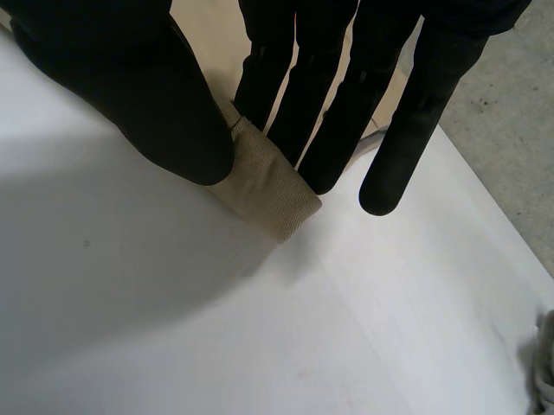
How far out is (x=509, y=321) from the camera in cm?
30.7

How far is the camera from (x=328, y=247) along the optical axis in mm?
187

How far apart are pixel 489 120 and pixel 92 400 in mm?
666

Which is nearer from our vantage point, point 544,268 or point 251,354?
point 251,354

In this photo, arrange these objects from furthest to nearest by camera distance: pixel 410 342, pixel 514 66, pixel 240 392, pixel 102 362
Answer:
1. pixel 514 66
2. pixel 410 342
3. pixel 240 392
4. pixel 102 362

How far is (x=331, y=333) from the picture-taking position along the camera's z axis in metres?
0.155

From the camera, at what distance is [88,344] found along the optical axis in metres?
0.093

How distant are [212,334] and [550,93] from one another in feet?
2.095

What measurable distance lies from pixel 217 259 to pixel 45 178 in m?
0.065

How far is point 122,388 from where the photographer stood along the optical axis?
9.3 centimetres

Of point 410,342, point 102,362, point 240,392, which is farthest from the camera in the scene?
point 410,342

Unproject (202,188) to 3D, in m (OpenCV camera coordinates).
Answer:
(-0.030, -0.007, 0.147)

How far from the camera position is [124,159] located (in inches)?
5.11

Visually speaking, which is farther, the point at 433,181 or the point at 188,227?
the point at 433,181

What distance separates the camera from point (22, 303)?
8.9 centimetres

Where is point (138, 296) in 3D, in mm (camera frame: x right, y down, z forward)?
(-43, 29, 108)

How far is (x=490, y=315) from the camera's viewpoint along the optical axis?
286mm

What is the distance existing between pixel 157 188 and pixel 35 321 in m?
0.060

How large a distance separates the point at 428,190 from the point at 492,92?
13.34 inches

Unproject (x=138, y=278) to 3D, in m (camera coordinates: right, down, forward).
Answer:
(-0.044, 0.024, 0.111)

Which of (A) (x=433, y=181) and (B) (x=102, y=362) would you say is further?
(A) (x=433, y=181)

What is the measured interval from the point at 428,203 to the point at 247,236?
244 millimetres

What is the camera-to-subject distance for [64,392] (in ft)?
0.283
